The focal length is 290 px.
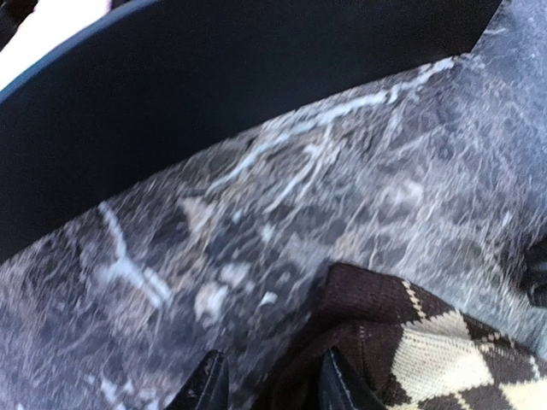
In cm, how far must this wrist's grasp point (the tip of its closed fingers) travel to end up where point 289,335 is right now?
1.4

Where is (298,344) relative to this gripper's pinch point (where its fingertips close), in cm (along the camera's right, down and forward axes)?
(1.0, 0.0, 1.0)

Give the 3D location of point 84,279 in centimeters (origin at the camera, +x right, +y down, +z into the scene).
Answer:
(-8.4, 3.4, 11.4)

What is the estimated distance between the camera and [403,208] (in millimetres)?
111

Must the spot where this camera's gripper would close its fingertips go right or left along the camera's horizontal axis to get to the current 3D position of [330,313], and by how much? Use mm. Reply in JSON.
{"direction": "right", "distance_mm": 21}

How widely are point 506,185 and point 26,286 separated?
249mm

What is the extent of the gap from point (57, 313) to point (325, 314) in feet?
0.405

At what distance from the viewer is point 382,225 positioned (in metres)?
0.110

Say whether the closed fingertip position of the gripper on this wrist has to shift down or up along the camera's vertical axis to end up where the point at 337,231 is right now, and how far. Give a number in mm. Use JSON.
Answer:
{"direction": "up", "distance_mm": 42}

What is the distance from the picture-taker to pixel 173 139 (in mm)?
108

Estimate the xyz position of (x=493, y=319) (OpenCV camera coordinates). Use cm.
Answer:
(9.8, 4.9, 9.4)

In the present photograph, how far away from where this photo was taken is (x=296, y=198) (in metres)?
0.116

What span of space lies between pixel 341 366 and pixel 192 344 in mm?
60

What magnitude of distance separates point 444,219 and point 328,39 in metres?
0.085

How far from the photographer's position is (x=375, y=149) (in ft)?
0.389

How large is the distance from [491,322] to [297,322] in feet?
0.284

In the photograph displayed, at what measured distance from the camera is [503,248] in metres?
0.102

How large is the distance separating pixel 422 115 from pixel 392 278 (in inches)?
3.03

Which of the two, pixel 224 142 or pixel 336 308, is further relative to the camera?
pixel 224 142

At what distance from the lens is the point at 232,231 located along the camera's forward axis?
0.376 feet

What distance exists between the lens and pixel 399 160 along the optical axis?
0.116 metres

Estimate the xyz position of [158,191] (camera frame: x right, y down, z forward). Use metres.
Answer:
(-0.047, -0.006, 0.122)

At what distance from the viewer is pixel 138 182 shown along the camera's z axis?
124mm

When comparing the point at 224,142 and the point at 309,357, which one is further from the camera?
the point at 224,142
